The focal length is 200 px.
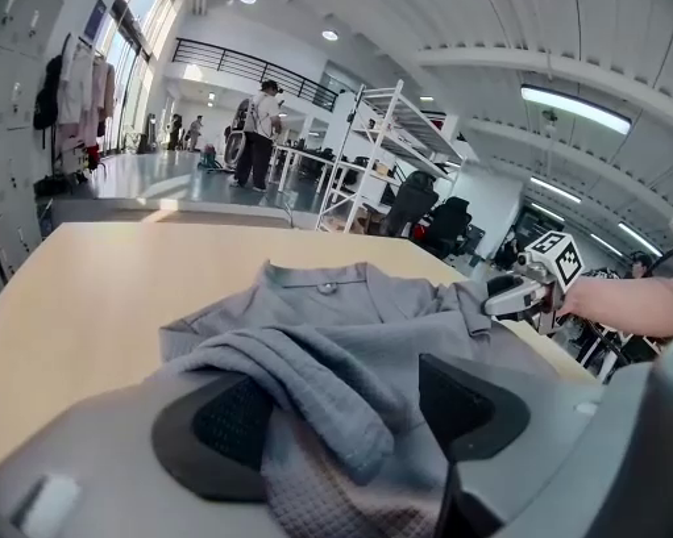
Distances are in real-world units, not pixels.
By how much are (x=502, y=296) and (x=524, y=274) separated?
0.077 metres

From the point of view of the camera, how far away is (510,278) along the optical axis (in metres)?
0.284

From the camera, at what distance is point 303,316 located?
23.0 cm

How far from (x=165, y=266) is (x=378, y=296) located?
0.312m

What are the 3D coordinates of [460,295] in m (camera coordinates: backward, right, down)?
(-0.297, 0.205, 0.045)

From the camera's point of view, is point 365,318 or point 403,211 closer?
point 365,318

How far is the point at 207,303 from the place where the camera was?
0.202 m

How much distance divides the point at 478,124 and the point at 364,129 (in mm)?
2734

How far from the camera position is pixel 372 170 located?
75.07 inches

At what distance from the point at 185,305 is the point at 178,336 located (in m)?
0.053

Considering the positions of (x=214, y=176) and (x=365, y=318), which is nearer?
(x=365, y=318)

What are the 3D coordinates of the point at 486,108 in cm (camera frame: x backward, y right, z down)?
(-222.4, 247.6, -266.6)

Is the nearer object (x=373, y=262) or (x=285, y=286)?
(x=285, y=286)

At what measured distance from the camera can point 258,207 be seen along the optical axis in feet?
6.964

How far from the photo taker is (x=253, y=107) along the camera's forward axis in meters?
2.044

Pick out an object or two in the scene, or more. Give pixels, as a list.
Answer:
- metal rack (385, 147)

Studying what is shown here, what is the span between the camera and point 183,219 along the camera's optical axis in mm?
1504

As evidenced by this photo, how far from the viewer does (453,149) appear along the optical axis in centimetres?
238.7
